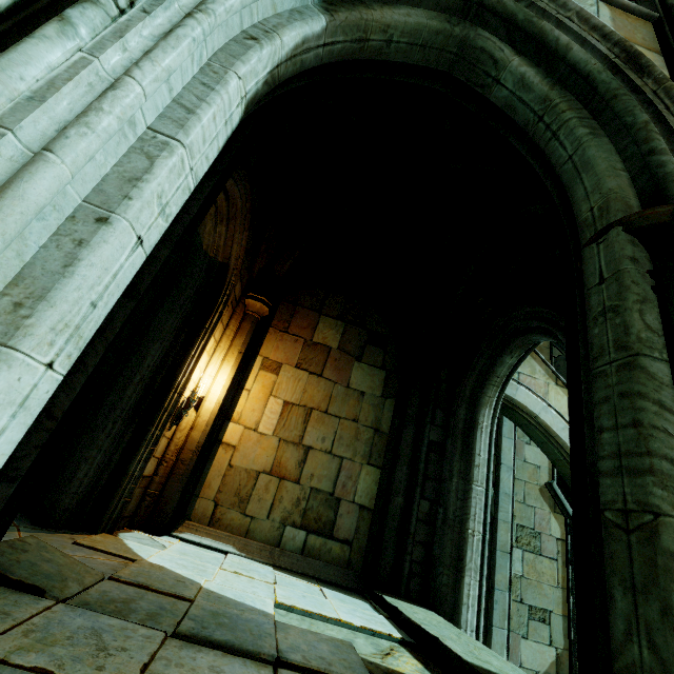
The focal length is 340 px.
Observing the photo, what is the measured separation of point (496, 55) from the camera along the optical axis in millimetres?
2637

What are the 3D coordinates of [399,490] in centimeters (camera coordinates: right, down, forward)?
(116, 284, 624)

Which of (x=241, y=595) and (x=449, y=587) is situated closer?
(x=241, y=595)

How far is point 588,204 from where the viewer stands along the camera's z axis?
7.60ft

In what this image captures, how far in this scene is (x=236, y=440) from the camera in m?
6.61

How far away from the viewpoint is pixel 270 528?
20.1 ft

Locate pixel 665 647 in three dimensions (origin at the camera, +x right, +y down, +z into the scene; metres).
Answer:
(1.14, 1.08, 1.17)

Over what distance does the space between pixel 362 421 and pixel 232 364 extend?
2.97 meters

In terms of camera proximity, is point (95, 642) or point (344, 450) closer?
point (95, 642)

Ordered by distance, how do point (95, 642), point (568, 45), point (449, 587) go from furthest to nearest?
point (449, 587), point (568, 45), point (95, 642)

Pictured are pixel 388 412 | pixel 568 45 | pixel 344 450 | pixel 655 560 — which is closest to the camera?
pixel 655 560

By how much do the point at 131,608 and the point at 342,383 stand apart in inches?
208

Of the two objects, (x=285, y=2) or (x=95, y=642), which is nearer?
(x=95, y=642)

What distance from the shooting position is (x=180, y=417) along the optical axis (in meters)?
6.04

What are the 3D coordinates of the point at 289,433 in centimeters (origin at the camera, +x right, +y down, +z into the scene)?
(-98, 196, 686)

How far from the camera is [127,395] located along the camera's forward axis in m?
4.80

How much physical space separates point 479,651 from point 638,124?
5130 millimetres

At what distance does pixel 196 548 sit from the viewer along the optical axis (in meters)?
5.41

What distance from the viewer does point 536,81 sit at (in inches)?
101

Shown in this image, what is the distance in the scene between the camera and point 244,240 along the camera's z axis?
6.09 m

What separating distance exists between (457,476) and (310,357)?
3.79 m

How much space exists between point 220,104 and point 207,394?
5357 mm

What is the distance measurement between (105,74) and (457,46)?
266 cm
